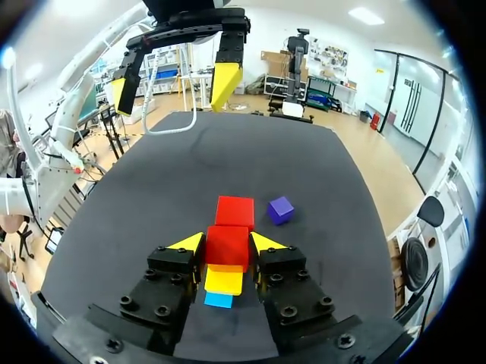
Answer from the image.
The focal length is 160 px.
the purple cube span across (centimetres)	4
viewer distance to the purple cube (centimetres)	24
